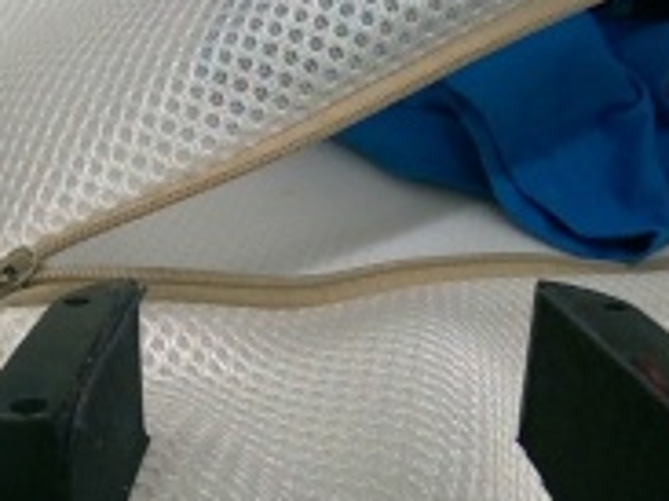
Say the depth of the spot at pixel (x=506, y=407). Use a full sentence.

From the lens, the spot at pixel (x=506, y=407) is about 16.7 cm away.

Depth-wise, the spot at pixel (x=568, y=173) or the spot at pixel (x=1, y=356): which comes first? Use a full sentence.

Comparing the spot at pixel (x=568, y=173) with the spot at pixel (x=1, y=356), the nearer to the camera is the spot at pixel (x=1, y=356).

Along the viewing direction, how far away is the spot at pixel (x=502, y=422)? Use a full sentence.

In this image, the depth of the spot at pixel (x=502, y=422) is roughly 16.3 cm.

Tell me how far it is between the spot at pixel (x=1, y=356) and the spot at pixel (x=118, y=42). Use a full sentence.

The straight-line distance between the spot at pixel (x=1, y=356) and the spot at pixel (x=118, y=42) is 7.9 cm.

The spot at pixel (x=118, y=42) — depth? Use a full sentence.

The range from the camera to the spot at pixel (x=118, y=42) is 16.8 cm.

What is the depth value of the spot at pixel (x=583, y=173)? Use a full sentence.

In this image, the depth of the spot at pixel (x=583, y=173) is roughly 22.1 cm.

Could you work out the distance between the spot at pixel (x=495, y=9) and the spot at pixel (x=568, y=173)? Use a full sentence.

A straight line from the spot at pixel (x=495, y=9) to the spot at pixel (x=568, y=173) would be 7.4 cm long.

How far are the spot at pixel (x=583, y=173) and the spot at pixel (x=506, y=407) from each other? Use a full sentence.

A string stretched from the spot at pixel (x=583, y=173) to the spot at pixel (x=506, y=407) would measure 8.2 cm.

